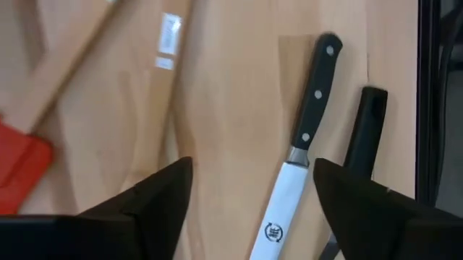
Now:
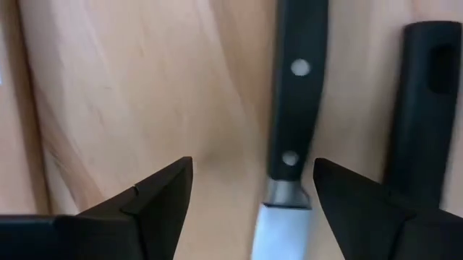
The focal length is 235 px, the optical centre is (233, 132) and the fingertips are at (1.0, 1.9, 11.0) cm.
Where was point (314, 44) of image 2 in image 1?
[326, 84]
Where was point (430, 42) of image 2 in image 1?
[373, 96]
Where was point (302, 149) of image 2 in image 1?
[312, 134]
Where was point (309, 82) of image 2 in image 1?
[319, 104]
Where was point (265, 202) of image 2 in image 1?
[286, 160]
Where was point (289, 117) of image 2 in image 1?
[309, 116]
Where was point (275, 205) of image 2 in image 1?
[291, 162]
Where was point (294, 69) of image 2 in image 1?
[315, 94]
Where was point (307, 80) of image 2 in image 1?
[319, 101]
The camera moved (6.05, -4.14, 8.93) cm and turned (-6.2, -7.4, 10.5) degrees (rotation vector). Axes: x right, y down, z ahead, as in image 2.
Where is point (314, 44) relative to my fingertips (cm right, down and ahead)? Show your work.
Same point in image 1: (326, 84)
Lens distortion: small
Without the rotation = (326, 84) rotated by (6.2, 7.4, -10.5) degrees = (353, 32)
Disparity in x = 353 − 314 = 39 px
Pixels from centre = 353 − 233 = 120 px
Depth = (focal length × move right − pixels from centre × move ahead) ÷ disparity = (235 × 6.05 − 120 × 8.93) ÷ 39 = (1421.75 − 1071.6) ÷ 39 = 350.15 ÷ 39 = 9.0 cm
Right of the camera = (x − centre x) × depth ÷ focal length = (314 − 233) × 9.0 ÷ 235 = 3.1 cm
Down from the camera = (y − centre y) × depth ÷ focal length = (44 − 132) × 9.0 ÷ 235 = -3.4 cm
Offset = (right, down, depth) − fingertips = (3.1, -3.4, 9.0) − (1.0, 1.9, 11.0) = (2.1, -5.3, -2.0) cm
Is that point where the fingertips would close? no
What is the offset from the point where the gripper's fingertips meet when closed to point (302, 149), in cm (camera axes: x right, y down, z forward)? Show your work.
Same point in image 1: (312, 134)
Lens distortion: small
Without the rotation = (312, 134) rotated by (6.2, 7.4, -10.5) degrees = (345, 90)
Disparity in y = 90 − 149 = -59 px
Pixels from centre = 90 − 132 = -42 px
Depth = (focal length × move down − pixels from centre × move ahead) ÷ disparity = (235 × (-4.14) − (-42) × 8.93) ÷ (-59) = (-972.9 − (-375.06)) ÷ (-59) = -597.84 ÷ (-59) = 10.1 cm
Right of the camera = (x − centre x) × depth ÷ focal length = (302 − 233) × 10.1 ÷ 235 = 3.0 cm
Down from the camera = (y − centre y) × depth ÷ focal length = (149 − 132) × 10.1 ÷ 235 = 0.7 cm
Offset = (right, down, depth) − fingertips = (3.0, 0.7, 10.1) − (1.0, 1.9, 11.0) = (2.0, -1.2, -0.9) cm
Is that point where the fingertips would close? maybe
